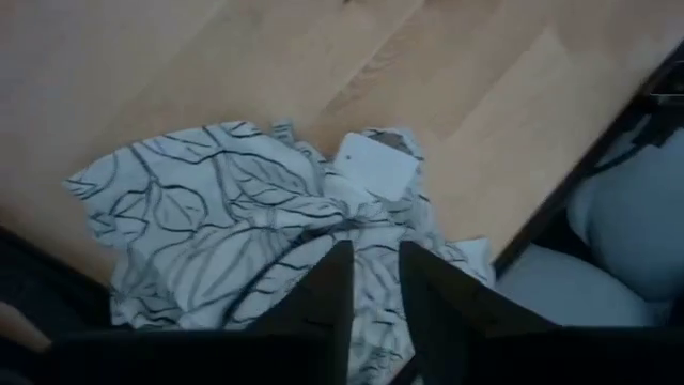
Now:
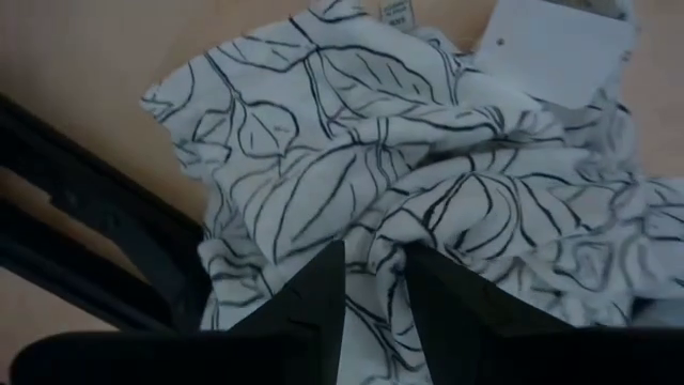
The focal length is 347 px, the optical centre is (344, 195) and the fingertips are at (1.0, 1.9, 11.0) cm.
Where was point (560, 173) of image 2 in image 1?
[389, 244]
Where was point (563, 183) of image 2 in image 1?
[391, 250]
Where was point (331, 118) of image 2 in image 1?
[232, 200]
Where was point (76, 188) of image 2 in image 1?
out of view
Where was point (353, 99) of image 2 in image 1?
[249, 188]
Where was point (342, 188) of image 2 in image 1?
[242, 259]
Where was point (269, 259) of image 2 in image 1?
[185, 311]
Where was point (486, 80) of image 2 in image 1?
[340, 181]
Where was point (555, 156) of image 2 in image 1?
[385, 233]
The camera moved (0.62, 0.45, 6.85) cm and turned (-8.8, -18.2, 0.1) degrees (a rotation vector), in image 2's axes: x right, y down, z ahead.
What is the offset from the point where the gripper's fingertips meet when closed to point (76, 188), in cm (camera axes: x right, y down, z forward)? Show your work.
In image 1: out of view, so can't triangulate
Depth by eye ≈ 17.3 cm
Right of the camera ≈ -13.6 cm
Down from the camera ≈ -0.3 cm
Offset = (right, down, depth) - fingertips = (-13.6, -0.3, 17.3) - (1.0, 1.9, 11.0) = (-14.6, -2.2, 6.3) cm
Between the fingers? no
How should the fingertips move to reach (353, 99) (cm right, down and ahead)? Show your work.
In image 1: (249, 188)
Lens distortion: small
Without the rotation = (249, 188) rotated by (8.8, 18.2, -0.1) degrees = (361, 135)
Shift in y = 135 - 99 = 36 px
Pixels from centre = 135 - 195 = -60 px
Depth = (focal length * move down - pixels from centre * move ahead) / shift = (347 * 0.45 - (-60) * 6.85) / 36 = (156.15 - (-411)) / 36 = 567.15 / 36 = 15.8 cm
Right of the camera = (x - centre x) * depth / focal length = (353 - 344) * 15.8 / 347 = 0.4 cm
Down from the camera = (y - centre y) * depth / focal length = (99 - 195) * 15.8 / 347 = -4.4 cm
Offset = (right, down, depth) - fingertips = (0.4, -4.4, 15.8) - (1.0, 1.9, 11.0) = (-0.6, -6.3, 4.8) cm
Between the fingers? no
